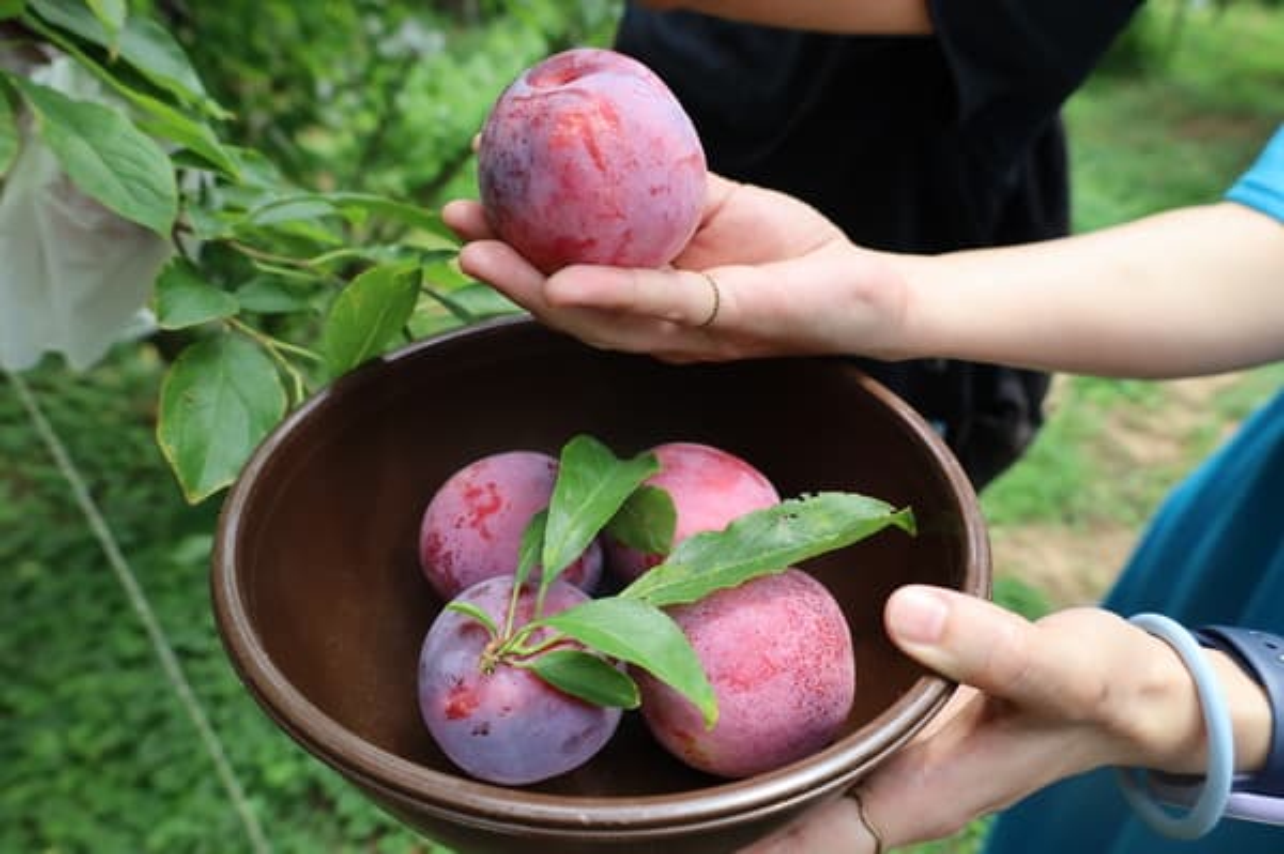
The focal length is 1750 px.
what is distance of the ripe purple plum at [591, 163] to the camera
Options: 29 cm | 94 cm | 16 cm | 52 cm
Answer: 52 cm
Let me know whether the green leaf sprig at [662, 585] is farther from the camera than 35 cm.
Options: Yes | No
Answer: Yes
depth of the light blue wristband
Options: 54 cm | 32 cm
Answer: 54 cm
